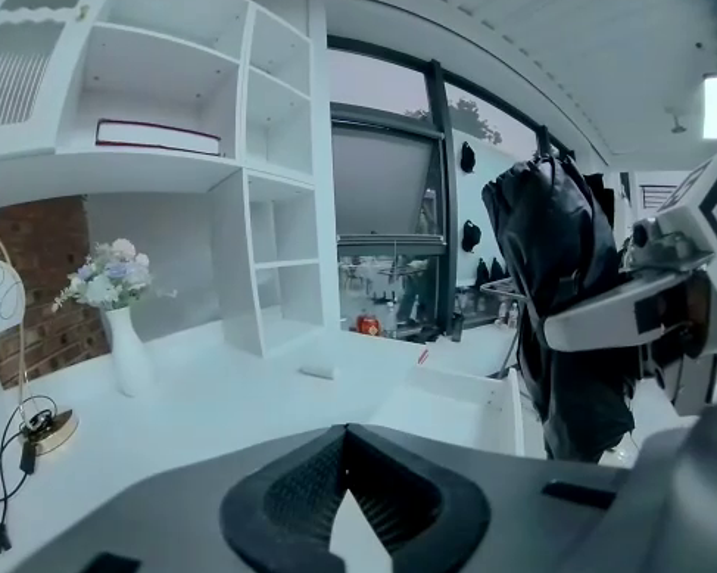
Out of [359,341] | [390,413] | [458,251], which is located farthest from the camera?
[458,251]

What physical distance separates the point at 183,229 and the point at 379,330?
1242 mm

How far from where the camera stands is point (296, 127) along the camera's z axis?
27.91 inches

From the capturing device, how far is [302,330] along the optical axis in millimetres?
740

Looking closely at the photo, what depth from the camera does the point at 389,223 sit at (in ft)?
4.905

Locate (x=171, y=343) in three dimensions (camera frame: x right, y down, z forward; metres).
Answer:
(-0.543, 0.156, 0.507)

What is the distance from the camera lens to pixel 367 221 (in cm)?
142.1

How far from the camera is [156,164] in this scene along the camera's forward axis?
34.3 cm

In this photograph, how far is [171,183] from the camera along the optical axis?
45.7 centimetres

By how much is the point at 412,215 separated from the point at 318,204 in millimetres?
1010

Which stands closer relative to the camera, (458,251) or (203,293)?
(203,293)

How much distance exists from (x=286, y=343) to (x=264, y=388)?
0.695ft

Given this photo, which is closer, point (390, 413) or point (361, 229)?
point (390, 413)

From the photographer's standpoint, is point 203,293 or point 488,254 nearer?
point 203,293

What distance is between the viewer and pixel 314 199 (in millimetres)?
722

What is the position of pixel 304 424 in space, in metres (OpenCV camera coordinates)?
(-0.086, 0.222, 0.309)

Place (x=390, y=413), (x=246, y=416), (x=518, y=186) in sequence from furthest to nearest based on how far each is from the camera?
(x=390, y=413) > (x=246, y=416) > (x=518, y=186)

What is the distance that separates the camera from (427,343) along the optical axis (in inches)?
59.61

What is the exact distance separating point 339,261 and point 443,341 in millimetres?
951

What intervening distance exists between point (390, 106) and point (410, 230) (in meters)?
0.874

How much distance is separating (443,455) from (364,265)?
4.769 ft

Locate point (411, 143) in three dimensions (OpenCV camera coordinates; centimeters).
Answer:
(38.1, -101.5, 145.2)

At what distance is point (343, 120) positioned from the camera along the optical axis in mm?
1211
